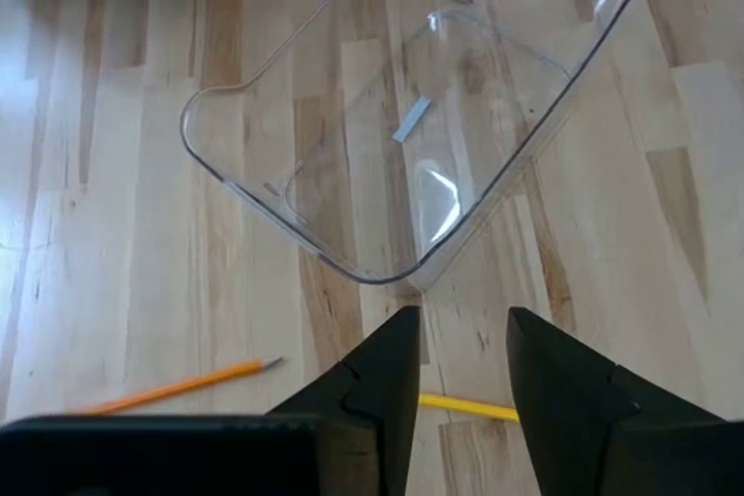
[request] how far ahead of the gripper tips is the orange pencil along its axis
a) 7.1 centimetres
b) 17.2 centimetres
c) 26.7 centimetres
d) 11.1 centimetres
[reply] b
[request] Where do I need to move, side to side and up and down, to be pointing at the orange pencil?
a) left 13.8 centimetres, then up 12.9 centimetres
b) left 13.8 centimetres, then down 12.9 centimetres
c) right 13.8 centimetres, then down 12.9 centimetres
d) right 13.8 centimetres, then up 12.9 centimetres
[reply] b
